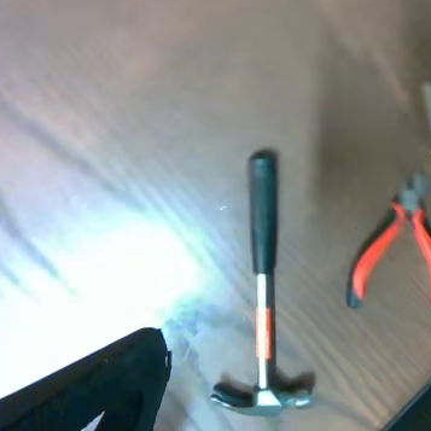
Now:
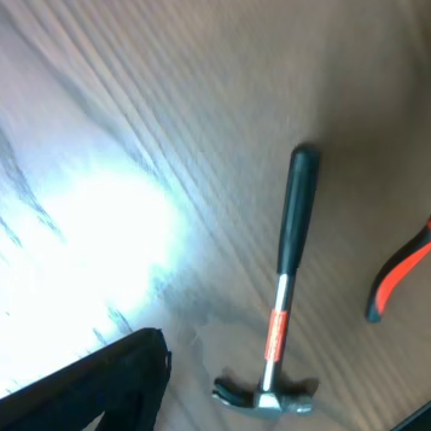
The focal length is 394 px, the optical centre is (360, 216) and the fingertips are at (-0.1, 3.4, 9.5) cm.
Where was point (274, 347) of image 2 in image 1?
[264, 344]
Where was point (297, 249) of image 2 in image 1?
[270, 249]
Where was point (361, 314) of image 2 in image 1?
[344, 302]
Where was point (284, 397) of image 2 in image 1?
[282, 393]
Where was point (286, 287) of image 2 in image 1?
[266, 286]
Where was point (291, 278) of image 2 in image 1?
[269, 277]
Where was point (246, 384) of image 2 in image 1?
[245, 386]
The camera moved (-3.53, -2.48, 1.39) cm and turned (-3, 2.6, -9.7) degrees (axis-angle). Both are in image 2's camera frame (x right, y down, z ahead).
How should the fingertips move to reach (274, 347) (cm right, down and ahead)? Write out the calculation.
In image 1: (264, 344)
Lens distortion: small
With the camera's turn undone = (264, 344) rotated by (3, -2.6, 9.7) degrees = (228, 304)
Parallax in x = 228 - 274 = -46 px
Pixels from centre = 228 - 360 = -132 px
Depth = (focal length * move right - pixels from centre * move ahead) / parallax = (394 * (-3.53) - (-132) * 1.39) / (-46) = (-1390.82 - (-183.48)) / (-46) = -1207.34 / (-46) = 26.2 cm
Right of the camera = (x - centre x) * depth / focal length = (274 - 360) * 26.2 / 394 = -5.7 cm
Down from the camera = (y - centre y) * depth / focal length = (347 - 216) * 26.2 / 394 = 8.7 cm
From the fingertips = (right, down, depth) - fingertips = (-5.7, 8.7, 26.2) - (-0.1, 3.4, 9.5) = (-5.6, 5.3, 16.7) cm
Between the fingers? no
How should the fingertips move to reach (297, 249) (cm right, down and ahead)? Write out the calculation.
In image 1: (270, 249)
Lens distortion: small
With the camera's turn undone = (270, 249) rotated by (3, -2.6, 9.7) degrees = (249, 211)
Parallax in x = 249 - 297 = -48 px
Pixels from centre = 249 - 360 = -111 px
Depth = (focal length * move right - pixels from centre * move ahead) / parallax = (394 * (-3.53) - (-111) * 1.39) / (-48) = (-1390.82 - (-154.29)) / (-48) = -1236.53 / (-48) = 25.8 cm
Right of the camera = (x - centre x) * depth / focal length = (297 - 360) * 25.8 / 394 = -4.1 cm
Down from the camera = (y - centre y) * depth / focal length = (249 - 216) * 25.8 / 394 = 2.2 cm
From the fingertips = (right, down, depth) - fingertips = (-4.1, 2.2, 25.8) - (-0.1, 3.4, 9.5) = (-4.0, -1.2, 16.3) cm
Between the fingers? no
